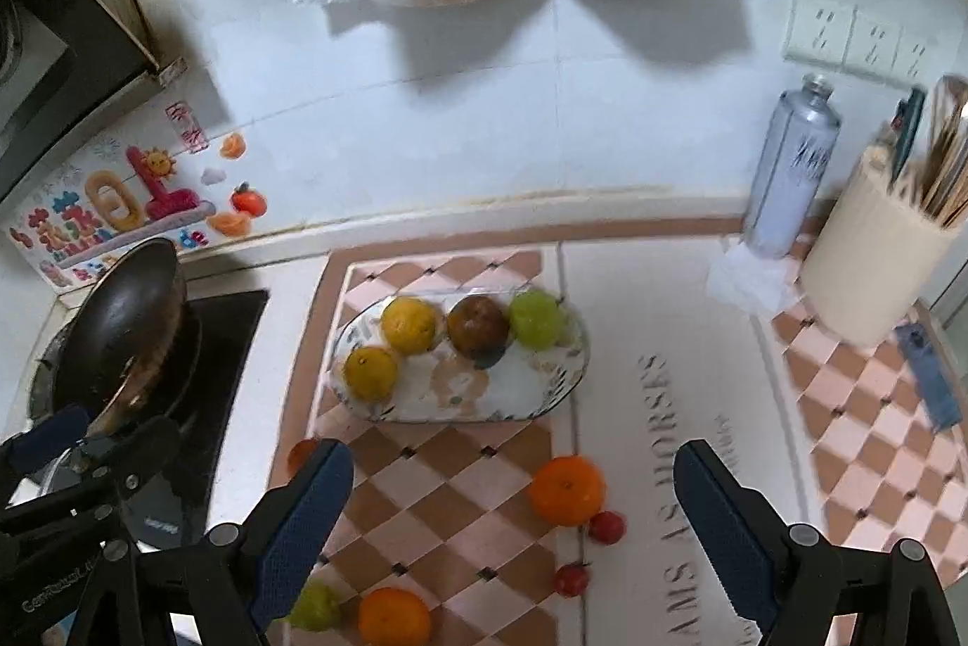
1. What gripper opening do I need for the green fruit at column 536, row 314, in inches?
roughly 2.0 inches
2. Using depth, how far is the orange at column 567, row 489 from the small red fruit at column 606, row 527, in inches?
roughly 2.0 inches
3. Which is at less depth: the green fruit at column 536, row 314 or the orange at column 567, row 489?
the orange
